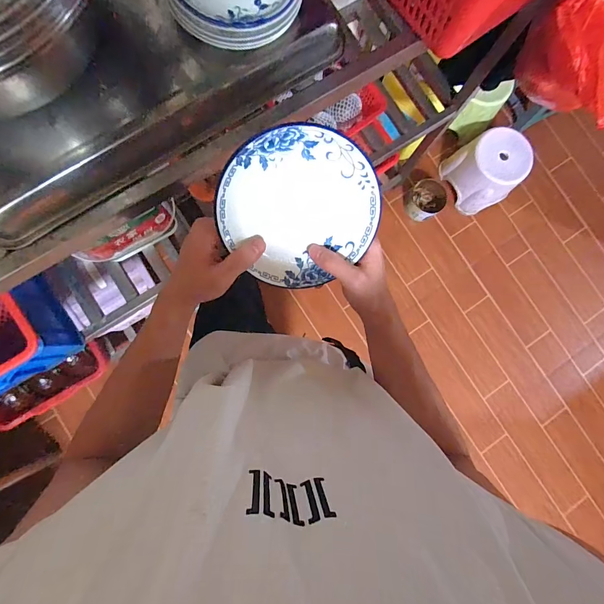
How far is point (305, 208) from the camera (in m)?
0.336
